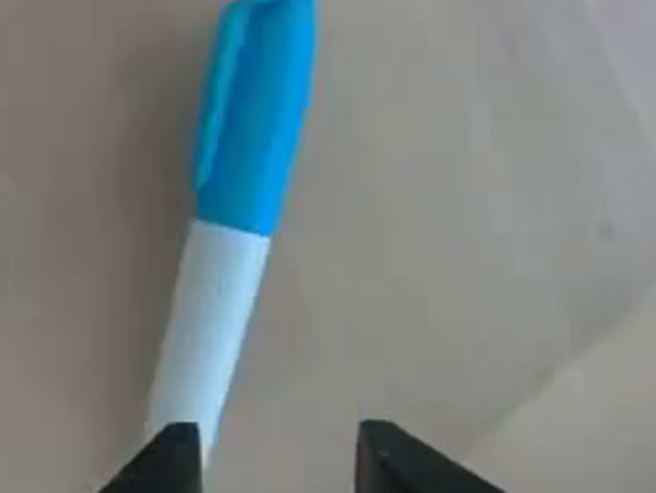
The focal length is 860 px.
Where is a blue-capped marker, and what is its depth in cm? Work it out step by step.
Pixel: (255, 103)
Edge pixels: (197, 208), (277, 224)
Apparent size = √((277 − 197)² + (224 − 208)²) = 82 px
True size ≈ 1.2 cm
Distance = focal length × true size ÷ apparent size = 860 × 1.2 ÷ 82 = 12.6 cm
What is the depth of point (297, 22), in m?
0.120
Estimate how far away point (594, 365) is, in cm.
16.3
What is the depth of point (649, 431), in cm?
16.9
